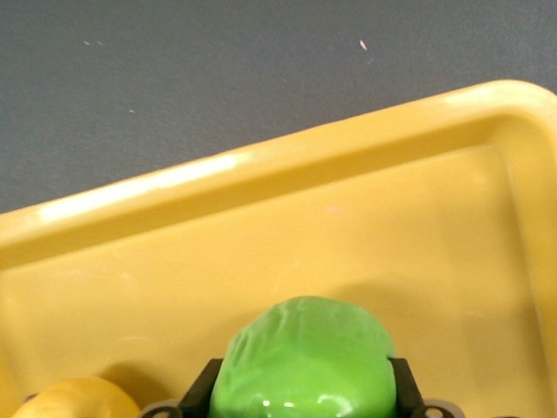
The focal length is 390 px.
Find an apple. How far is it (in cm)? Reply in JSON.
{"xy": [300, 392], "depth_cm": 11.2}
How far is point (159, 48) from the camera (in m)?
0.192
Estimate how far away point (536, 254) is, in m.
0.196
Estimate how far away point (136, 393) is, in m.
0.208
